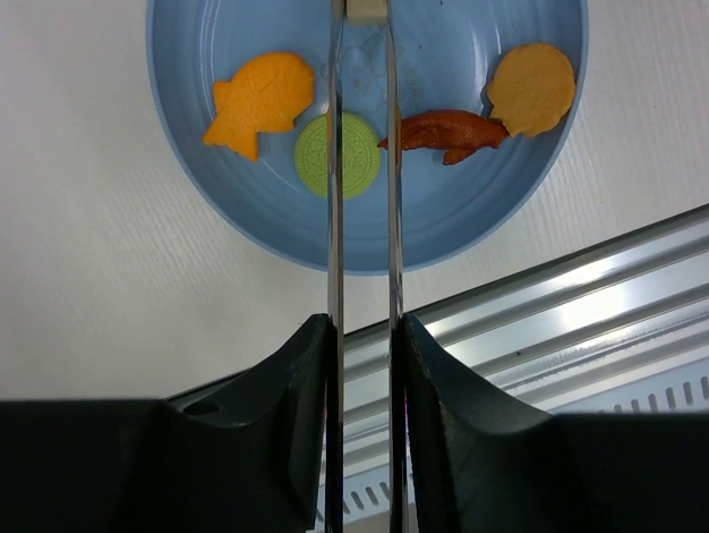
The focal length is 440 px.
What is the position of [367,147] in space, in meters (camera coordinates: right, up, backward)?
(0.007, 0.061, -0.226)

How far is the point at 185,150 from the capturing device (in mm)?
218

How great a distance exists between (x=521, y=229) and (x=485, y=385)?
18.4 cm

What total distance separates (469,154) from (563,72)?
0.06 meters

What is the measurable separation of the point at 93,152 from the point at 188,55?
8.0cm

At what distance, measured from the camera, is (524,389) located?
283mm

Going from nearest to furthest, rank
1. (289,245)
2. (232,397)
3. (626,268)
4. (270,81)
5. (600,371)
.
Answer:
(232,397)
(270,81)
(289,245)
(626,268)
(600,371)

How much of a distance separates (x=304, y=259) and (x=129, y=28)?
5.70 inches

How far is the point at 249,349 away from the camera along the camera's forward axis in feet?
0.92

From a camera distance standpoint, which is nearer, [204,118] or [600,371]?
[204,118]

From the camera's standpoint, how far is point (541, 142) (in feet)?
0.71

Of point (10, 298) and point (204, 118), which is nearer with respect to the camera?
point (204, 118)

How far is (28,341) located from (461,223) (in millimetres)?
278

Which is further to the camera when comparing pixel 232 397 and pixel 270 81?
pixel 270 81

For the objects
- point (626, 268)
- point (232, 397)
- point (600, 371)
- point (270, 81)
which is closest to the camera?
point (232, 397)

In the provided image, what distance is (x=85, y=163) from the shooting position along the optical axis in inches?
9.61

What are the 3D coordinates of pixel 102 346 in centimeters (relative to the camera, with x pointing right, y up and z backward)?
(-16.0, -5.1, -28.1)

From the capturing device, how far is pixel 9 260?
26.4 cm

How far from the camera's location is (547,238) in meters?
0.25

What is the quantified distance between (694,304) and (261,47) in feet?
0.94

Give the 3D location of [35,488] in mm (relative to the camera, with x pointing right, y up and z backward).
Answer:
(-22, -16, -31)

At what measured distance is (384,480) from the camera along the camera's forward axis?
12.11 inches

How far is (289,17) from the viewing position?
8.38 inches
